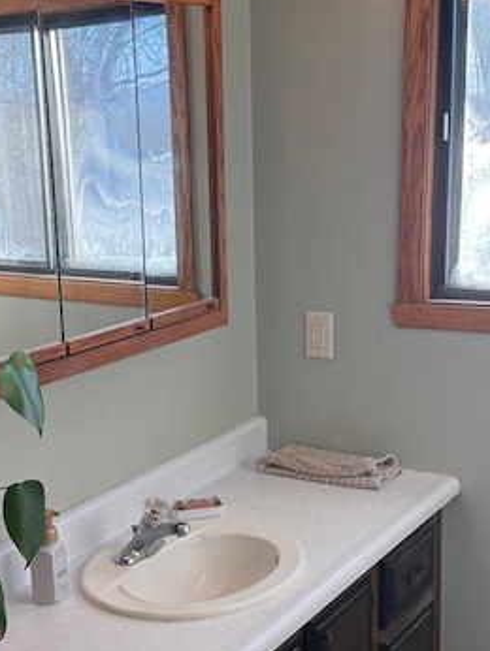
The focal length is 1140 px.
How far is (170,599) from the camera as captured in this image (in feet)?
7.41

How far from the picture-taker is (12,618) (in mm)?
2024

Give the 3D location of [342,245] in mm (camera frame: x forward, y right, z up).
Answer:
(2782, 229, 187)

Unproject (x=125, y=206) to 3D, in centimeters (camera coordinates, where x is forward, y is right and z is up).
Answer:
(228, -24, 23)

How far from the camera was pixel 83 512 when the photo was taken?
228cm

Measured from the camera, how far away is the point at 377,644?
2432 millimetres

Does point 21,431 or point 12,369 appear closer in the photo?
point 12,369

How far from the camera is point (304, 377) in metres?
2.90

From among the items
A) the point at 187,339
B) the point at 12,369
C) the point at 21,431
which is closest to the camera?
the point at 12,369

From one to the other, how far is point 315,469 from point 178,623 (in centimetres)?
79

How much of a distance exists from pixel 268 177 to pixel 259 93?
0.20 m

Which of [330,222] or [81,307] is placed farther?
[330,222]

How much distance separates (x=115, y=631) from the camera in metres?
1.96

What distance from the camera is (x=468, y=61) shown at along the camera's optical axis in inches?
104

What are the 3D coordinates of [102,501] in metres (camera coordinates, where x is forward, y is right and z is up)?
(2.34, -0.30, -0.37)

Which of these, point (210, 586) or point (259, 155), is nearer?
point (210, 586)

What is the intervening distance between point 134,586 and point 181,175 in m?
0.88

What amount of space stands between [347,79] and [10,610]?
1.44 meters

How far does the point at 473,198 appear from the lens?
2668 mm

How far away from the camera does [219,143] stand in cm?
260

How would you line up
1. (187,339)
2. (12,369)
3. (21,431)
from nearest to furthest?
1. (12,369)
2. (21,431)
3. (187,339)

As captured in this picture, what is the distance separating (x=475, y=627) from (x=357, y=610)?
1.94ft

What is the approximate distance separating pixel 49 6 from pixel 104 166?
32 cm
